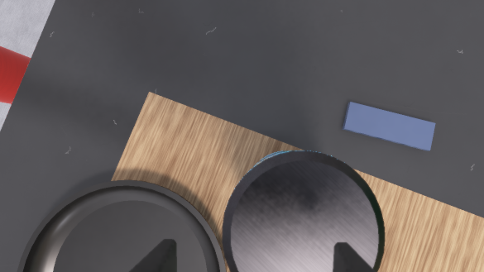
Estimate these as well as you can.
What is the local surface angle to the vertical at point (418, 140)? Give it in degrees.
90°

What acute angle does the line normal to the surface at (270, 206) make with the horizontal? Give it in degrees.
90°

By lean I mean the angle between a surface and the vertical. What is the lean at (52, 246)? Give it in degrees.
60°

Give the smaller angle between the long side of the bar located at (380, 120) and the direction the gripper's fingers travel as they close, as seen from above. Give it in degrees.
13°

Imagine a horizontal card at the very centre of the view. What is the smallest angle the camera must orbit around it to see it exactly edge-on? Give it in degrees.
84°

